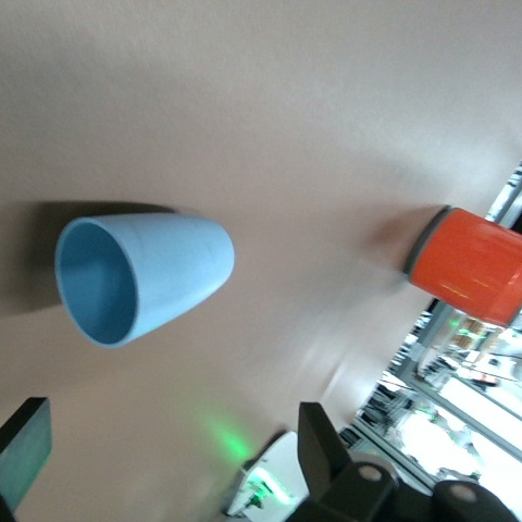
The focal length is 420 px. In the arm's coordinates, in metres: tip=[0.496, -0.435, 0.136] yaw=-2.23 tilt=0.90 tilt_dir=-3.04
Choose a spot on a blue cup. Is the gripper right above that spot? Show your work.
Blue cup: pixel (162, 280)
Spot straight below the gripper: (23, 258)
Offset right in the image ≈ 0.052 m
Offset up in the image ≈ -0.007 m
Image right, in the arm's axes = (cos(yaw), sin(yaw)) = (cos(-2.23), sin(-2.23)) = (-0.612, -0.790)
Image up, in the arm's axes = (-sin(yaw), cos(yaw)) = (0.790, -0.612)
Move = offset right * image right + offset up * image up = 0.052 * (-0.612, -0.790) + (-0.007) * (0.790, -0.612) = (-0.037, -0.037) m
Target = tip + move = (0.496, -0.435) + (-0.037, -0.037) = (0.459, -0.472) m
Length of the move = sqrt((-0.037)^2 + (-0.037)^2) = 0.052 m
Lined up (within 0.02 m)? 0.052 >= 0.02, so no
